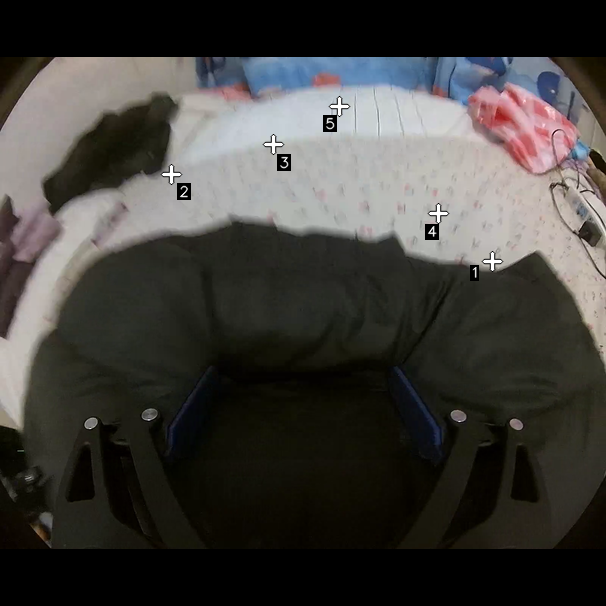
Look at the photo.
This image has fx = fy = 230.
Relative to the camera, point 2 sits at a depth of 466 mm.
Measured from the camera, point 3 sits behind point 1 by 223 mm.
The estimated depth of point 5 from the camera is 428 mm.
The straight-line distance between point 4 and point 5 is 438 mm.
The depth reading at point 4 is 234 mm.
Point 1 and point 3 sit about 461 mm from each other.
